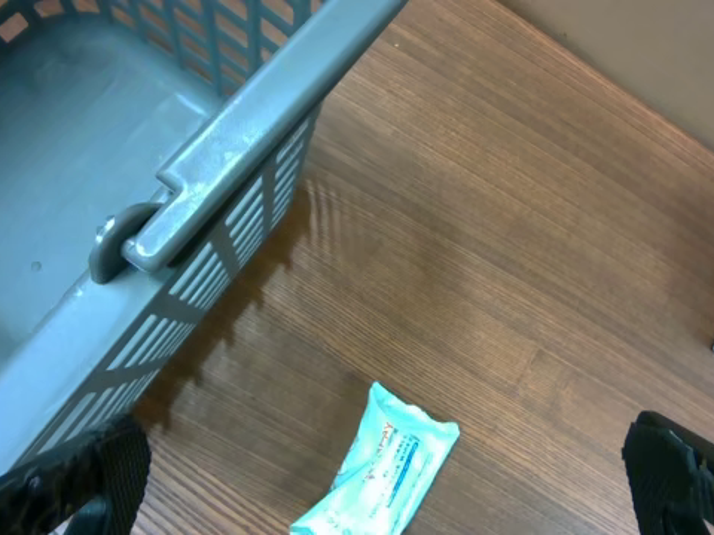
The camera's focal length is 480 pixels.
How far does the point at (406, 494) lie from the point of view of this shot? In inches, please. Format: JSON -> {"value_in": 14}
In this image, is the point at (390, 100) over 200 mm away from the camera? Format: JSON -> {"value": true}
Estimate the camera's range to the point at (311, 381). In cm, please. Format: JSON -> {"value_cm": 38}
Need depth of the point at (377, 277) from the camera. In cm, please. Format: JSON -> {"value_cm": 41}
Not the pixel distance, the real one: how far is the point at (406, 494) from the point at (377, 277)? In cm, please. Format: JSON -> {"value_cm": 17}
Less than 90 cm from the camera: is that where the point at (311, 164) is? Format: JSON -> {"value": true}
